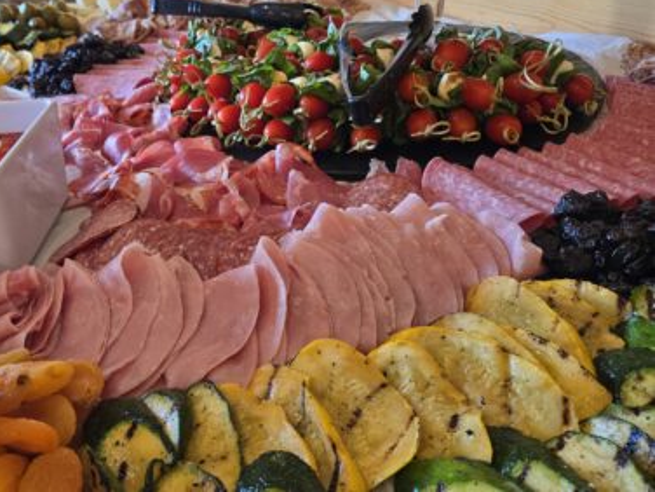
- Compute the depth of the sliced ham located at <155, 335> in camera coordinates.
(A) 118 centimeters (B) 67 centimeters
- (B)
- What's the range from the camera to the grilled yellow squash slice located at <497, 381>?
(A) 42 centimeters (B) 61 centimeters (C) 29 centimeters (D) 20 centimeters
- (B)
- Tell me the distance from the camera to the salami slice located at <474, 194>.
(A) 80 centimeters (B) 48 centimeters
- (A)
